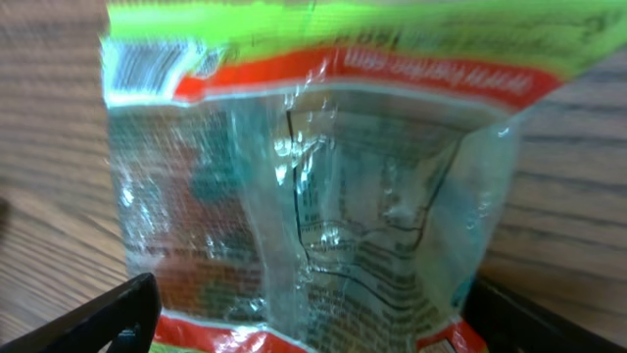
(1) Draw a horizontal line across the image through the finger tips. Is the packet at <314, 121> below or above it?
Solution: The packet at <314, 121> appears above the finger tips in the image.
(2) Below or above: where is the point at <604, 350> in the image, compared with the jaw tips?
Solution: The point at <604, 350> appears below the jaw tips in the image.
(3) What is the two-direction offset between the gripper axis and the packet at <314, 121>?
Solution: 1 millimeter to the right; 48 millimeters up.
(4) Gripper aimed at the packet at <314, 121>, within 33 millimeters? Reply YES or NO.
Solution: NO.
